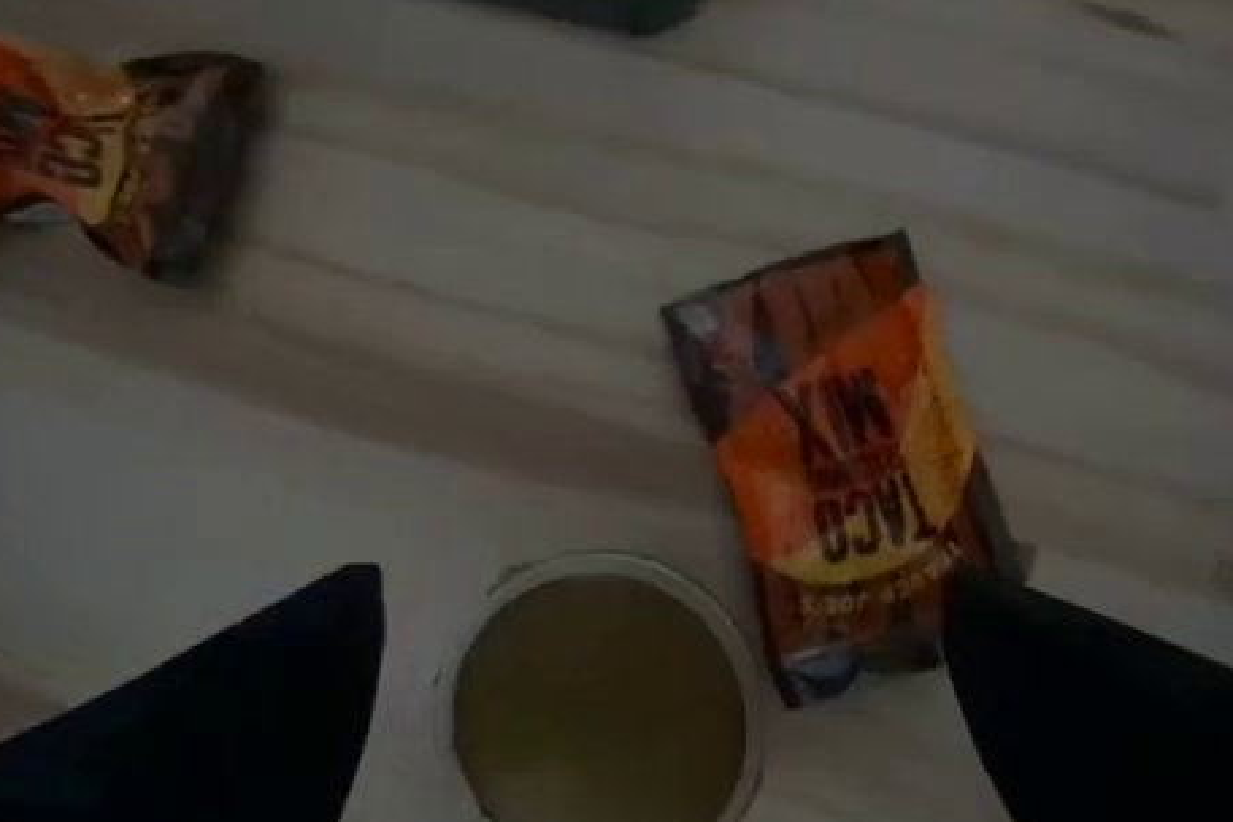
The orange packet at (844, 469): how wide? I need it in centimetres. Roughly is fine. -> 7 centimetres.
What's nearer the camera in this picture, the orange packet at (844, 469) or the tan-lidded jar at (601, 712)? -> The tan-lidded jar.
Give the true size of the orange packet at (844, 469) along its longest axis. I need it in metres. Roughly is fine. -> 0.12 metres.
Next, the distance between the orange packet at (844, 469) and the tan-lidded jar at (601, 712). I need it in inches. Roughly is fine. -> 5 inches.
